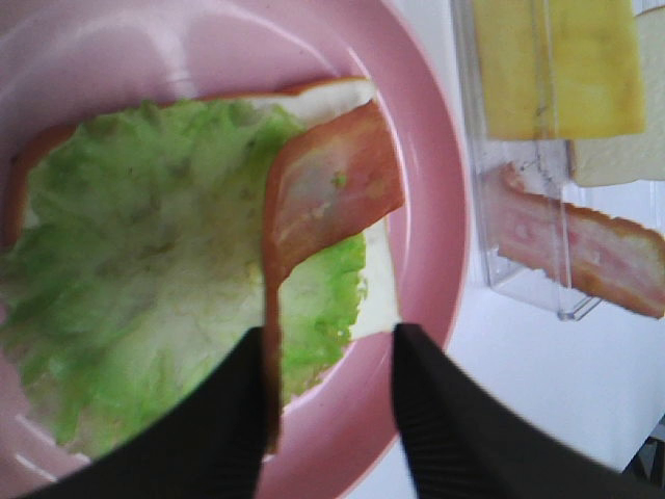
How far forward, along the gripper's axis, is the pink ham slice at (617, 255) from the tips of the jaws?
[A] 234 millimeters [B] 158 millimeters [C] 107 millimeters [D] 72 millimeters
C

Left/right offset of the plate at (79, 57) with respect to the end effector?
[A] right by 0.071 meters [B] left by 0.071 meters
B

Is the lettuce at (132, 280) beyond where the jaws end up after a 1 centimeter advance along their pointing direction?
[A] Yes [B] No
A

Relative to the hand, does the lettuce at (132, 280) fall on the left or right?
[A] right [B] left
B

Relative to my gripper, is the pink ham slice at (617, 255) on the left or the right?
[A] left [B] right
B

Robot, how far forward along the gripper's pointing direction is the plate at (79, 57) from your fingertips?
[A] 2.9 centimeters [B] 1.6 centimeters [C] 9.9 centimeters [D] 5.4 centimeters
D

